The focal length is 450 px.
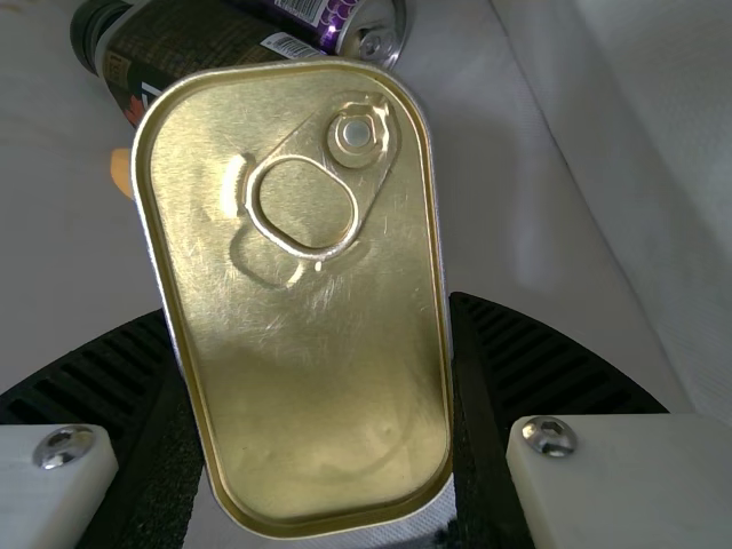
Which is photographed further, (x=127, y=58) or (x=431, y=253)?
(x=127, y=58)

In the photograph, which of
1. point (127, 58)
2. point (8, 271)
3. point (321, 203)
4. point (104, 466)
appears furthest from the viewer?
point (8, 271)

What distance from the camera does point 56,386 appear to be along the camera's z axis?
79mm

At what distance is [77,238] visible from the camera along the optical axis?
0.222 m

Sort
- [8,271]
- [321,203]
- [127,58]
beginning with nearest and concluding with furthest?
[321,203], [127,58], [8,271]

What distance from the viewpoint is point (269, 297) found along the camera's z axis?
87 mm

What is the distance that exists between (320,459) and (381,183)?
0.189 feet

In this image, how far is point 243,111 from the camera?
8.1 cm

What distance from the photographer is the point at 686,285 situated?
0.188 m

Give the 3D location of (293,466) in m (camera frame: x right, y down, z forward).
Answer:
(-0.015, 0.040, 0.093)

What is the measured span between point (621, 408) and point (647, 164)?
17.6cm

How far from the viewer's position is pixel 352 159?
84 mm

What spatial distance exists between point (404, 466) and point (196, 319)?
53mm

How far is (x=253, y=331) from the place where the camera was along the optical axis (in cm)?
8.8

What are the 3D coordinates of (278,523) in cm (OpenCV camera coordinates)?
(-1.9, 5.3, 9.4)

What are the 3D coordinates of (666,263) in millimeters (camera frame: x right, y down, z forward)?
(129, -4, 192)

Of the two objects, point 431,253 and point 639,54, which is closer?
point 431,253

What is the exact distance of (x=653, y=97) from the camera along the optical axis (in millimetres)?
217

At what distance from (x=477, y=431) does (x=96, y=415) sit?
0.206 ft

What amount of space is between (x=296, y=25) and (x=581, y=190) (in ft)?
0.484

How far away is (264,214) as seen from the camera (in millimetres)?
84

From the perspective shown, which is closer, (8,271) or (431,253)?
(431,253)

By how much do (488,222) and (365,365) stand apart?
0.442 feet
